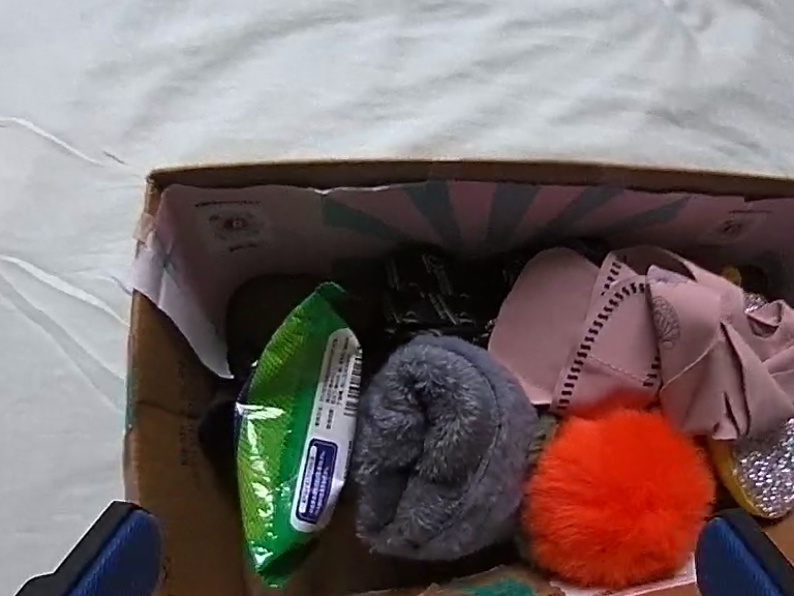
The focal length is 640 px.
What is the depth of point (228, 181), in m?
0.222
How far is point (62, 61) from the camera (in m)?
0.329
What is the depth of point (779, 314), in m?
0.258
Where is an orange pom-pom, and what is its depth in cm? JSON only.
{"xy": [617, 494], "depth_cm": 21.7}
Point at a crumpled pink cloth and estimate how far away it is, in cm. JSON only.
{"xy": [648, 349], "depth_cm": 23.8}
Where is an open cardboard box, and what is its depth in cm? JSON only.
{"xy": [183, 442], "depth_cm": 22.7}
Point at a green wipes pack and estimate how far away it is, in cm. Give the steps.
Pixel: (292, 452)
Edges: (271, 587), (313, 290)
Apparent size = √((313 − 271)² + (587 − 290)²) = 300 px
True size ≈ 10.9 cm
Depth = focal length × true size ÷ apparent size = 640 × 10.9 ÷ 300 = 23.3 cm
